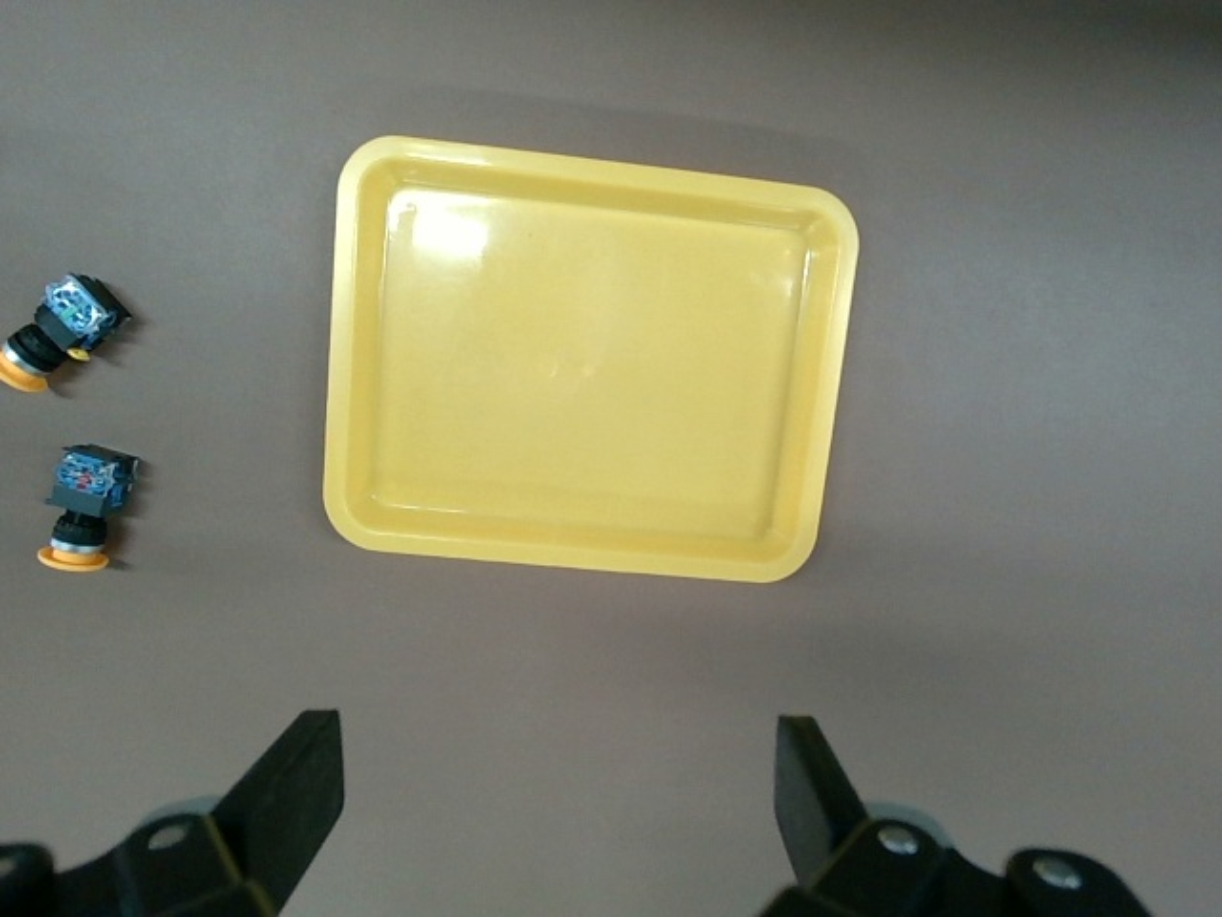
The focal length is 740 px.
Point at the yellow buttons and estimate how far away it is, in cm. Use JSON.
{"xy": [62, 327], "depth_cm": 45.9}
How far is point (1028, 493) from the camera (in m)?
0.542
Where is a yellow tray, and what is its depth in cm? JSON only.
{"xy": [594, 352], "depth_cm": 50.8}
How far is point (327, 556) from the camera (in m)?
0.521
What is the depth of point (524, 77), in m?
0.479
